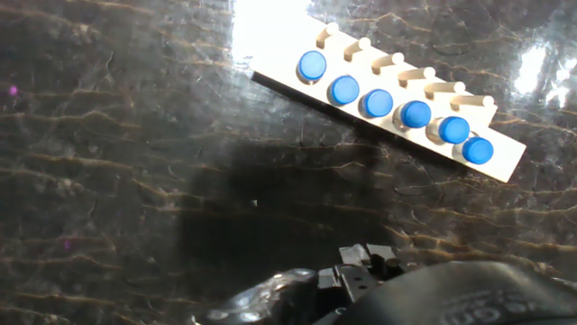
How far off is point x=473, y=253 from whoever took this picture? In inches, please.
around 15.2 in
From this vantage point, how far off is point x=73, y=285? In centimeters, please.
around 33.6 cm
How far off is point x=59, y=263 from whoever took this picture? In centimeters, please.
around 33.3 cm
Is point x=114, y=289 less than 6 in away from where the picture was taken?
nope
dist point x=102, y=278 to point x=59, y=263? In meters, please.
around 0.036 m
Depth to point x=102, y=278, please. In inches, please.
around 13.2 in
